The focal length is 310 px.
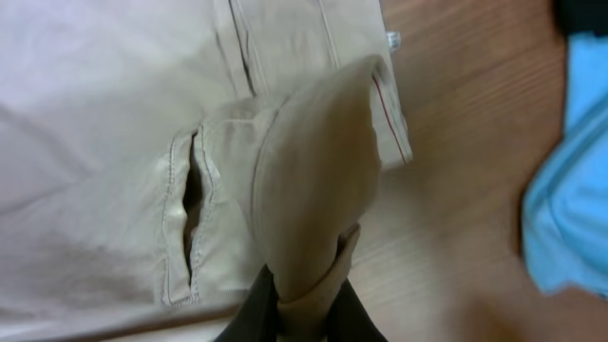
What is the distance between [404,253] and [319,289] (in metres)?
0.21

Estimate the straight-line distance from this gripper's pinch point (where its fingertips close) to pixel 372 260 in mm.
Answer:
190

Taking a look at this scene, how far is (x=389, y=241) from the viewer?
0.26 meters

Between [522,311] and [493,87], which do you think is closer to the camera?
[493,87]

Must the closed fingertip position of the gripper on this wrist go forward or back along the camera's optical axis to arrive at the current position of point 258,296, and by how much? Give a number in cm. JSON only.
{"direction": "back", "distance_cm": 2.4}

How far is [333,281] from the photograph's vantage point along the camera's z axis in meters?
0.08

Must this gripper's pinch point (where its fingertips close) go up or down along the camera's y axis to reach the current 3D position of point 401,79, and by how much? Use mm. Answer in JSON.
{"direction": "up", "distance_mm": 102}

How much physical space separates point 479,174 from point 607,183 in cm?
8.0

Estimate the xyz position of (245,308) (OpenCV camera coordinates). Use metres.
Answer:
(-0.012, 0.030, 0.065)

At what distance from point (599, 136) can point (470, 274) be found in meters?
0.13

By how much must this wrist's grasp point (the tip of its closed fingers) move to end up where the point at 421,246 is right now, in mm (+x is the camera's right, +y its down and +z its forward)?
(101, 30, 163)

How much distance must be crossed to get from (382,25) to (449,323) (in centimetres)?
25.6

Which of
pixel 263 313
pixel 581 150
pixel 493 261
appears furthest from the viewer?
pixel 493 261

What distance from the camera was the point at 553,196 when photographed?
21.3cm

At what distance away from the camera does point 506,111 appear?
220 millimetres

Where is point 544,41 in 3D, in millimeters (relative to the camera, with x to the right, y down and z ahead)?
(164, -87, 206)

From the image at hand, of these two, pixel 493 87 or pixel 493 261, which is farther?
pixel 493 261

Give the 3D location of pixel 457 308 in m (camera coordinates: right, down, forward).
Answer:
(0.136, 0.120, 0.266)

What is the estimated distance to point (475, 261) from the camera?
25.2 cm

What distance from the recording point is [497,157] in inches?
9.03

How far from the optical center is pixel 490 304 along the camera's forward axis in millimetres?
259

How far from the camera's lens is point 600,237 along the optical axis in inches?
8.51

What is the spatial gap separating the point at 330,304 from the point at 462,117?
0.21m

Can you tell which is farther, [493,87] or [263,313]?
[493,87]

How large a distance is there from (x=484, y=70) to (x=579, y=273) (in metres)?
0.16

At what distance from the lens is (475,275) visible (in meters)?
0.26

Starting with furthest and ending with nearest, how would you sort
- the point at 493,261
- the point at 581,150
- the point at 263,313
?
1. the point at 493,261
2. the point at 581,150
3. the point at 263,313
